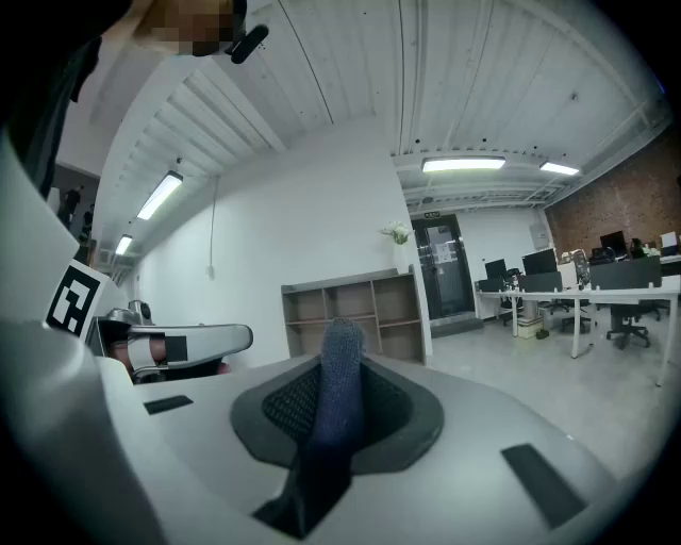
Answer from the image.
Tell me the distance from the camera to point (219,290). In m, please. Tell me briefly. Around 1.38 meters.
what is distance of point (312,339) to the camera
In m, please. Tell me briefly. Maybe 1.11 meters.
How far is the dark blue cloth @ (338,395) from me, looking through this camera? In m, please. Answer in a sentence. Its depth is about 0.08 meters.
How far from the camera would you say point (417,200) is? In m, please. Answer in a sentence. The depth is 2.68 meters.
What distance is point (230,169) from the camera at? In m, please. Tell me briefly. 1.55 meters from the camera.
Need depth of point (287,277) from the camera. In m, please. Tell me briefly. 1.20 meters from the camera.
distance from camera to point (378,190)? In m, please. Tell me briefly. About 1.10 meters from the camera.
